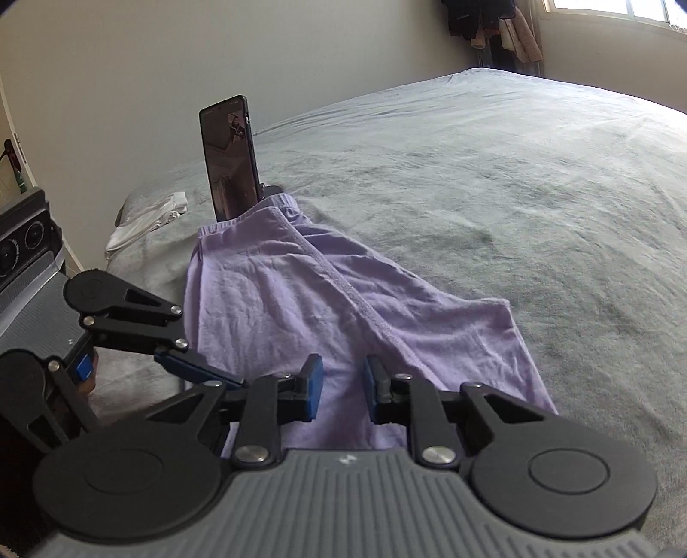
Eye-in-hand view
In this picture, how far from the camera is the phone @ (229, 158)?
0.37 metres
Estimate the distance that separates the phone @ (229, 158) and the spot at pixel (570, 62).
2.53 metres
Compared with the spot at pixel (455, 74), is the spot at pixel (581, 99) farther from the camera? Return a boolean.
false
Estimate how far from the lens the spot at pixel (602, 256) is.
0.18 metres
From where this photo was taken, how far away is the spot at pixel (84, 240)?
1.21 metres
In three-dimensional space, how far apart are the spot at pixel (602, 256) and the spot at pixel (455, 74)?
1.50 metres
